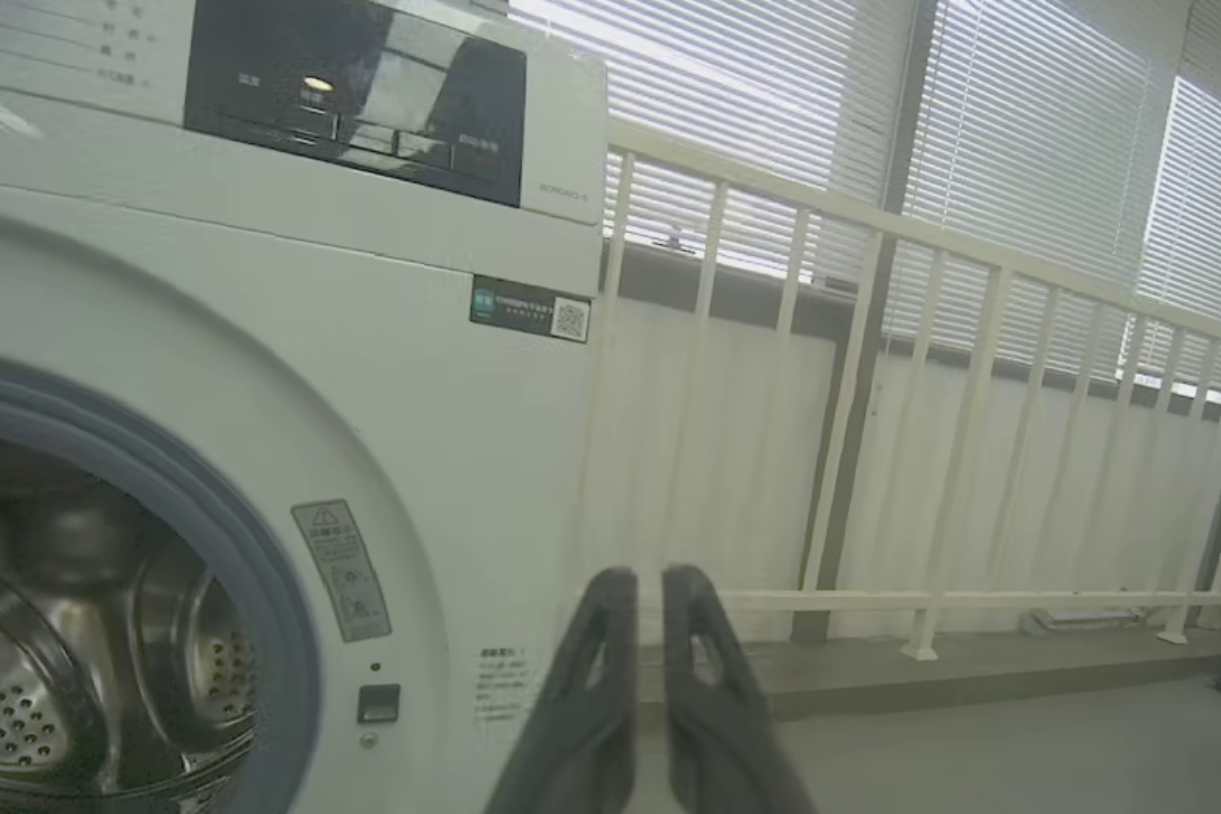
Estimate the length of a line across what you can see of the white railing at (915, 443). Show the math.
Physical span ≈ 89.8 cm
Edge pixels: (863, 611), (980, 239)
Span in pixels = √((980 - 863)² + (611 - 239)²) = 390 px
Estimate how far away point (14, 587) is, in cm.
62.0
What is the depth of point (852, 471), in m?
1.76
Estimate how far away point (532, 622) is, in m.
0.44
